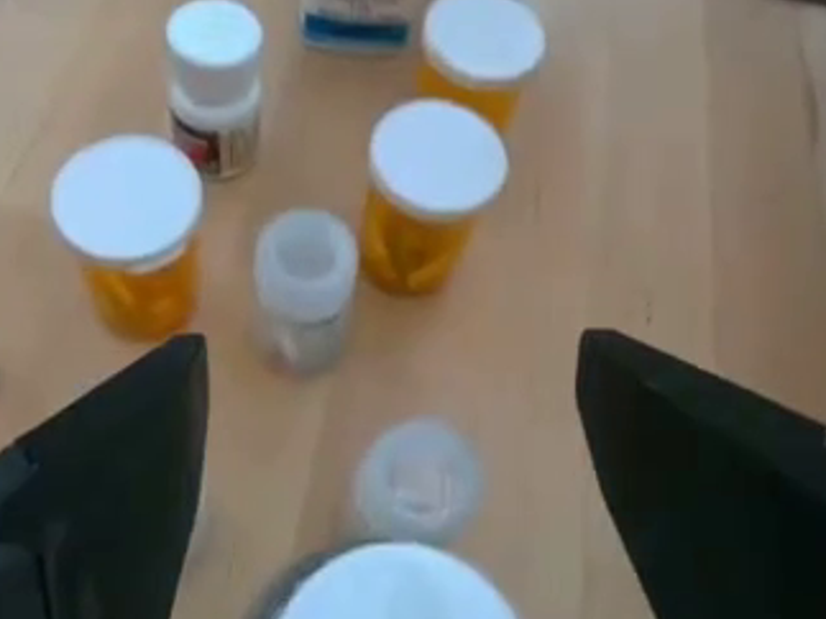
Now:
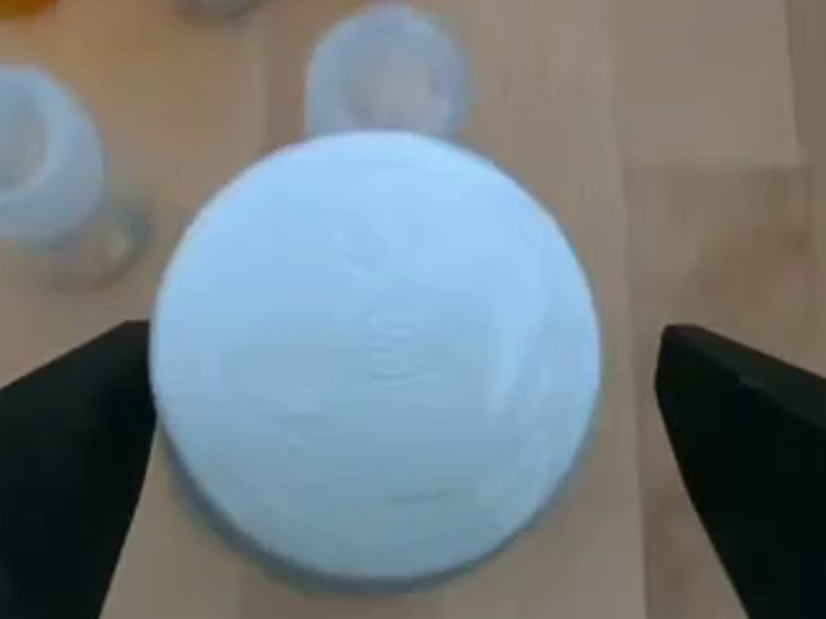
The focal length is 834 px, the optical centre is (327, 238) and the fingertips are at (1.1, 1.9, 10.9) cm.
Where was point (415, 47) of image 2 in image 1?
[441, 452]
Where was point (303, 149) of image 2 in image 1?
[355, 554]
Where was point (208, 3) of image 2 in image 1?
[291, 366]
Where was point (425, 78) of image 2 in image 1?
[442, 461]
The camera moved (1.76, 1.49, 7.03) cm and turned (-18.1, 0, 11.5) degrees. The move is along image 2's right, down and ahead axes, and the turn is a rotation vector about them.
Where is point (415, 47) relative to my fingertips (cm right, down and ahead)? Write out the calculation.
Same point in image 1: (441, 452)
Lens distortion: small
Without the rotation = (441, 452) rotated by (18.1, 0, -11.5) degrees = (451, 159)
Parallax in y = 159 - 47 = 112 px
Pixels from centre = 159 - 238 = -79 px
Depth = (focal length * move down - pixels from centre * move ahead) / parallax = (834 * 1.49 - (-79) * 7.03) / 112 = (1242.66 - (-555.37)) / 112 = 1798.03 / 112 = 16.1 cm
Right of the camera = (x - centre x) * depth / focal length = (415 - 327) * 16.1 / 834 = 1.7 cm
Down from the camera = (y - centre y) * depth / focal length = (47 - 238) * 16.1 / 834 = -3.7 cm
Offset = (right, down, depth) - fingertips = (1.7, -3.7, 16.1) - (1.1, 1.9, 10.9) = (0.6, -5.6, 5.2) cm
If I closed now, would that point be between the fingertips? no
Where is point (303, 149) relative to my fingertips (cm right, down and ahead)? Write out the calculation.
Same point in image 1: (355, 554)
Lens distortion: small
Without the rotation = (355, 554) rotated by (18.1, 0, -11.5) degrees = (386, 267)
Parallax in y = 267 - 149 = 118 px
Pixels from centre = 267 - 238 = 29 px
Depth = (focal length * move down - pixels from centre * move ahead) / parallax = (834 * 1.49 - 29 * 7.03) / 118 = (1242.66 - 203.87) / 118 = 1038.79 / 118 = 8.8 cm
Right of the camera = (x - centre x) * depth / focal length = (303 - 327) * 8.8 / 834 = -0.3 cm
Down from the camera = (y - centre y) * depth / focal length = (149 - 238) * 8.8 / 834 = -0.9 cm
Offset = (right, down, depth) - fingertips = (-0.3, -0.9, 8.8) - (1.1, 1.9, 10.9) = (-1.4, -2.8, -2.1) cm
If I closed now, would that point be between the fingertips? no
